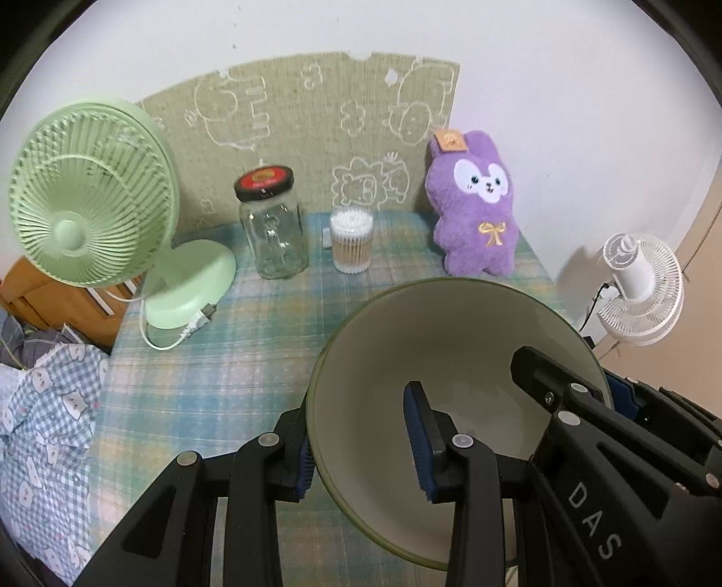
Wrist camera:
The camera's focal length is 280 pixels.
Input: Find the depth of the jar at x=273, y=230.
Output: ~292mm.
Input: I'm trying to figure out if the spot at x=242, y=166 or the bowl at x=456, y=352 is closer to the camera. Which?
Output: The bowl at x=456, y=352.
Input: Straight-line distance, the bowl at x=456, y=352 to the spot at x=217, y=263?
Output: ~360mm.
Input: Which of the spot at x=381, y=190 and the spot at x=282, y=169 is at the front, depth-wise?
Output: The spot at x=282, y=169.
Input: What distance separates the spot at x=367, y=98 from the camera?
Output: ~294mm.
